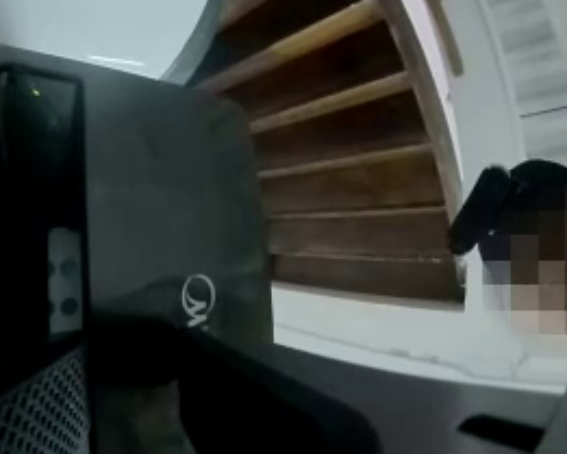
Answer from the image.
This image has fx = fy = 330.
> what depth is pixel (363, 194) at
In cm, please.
around 167.5 cm
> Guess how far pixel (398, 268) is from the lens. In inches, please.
around 74.0 in
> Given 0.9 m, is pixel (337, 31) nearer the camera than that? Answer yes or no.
no
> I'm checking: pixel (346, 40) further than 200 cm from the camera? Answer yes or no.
no
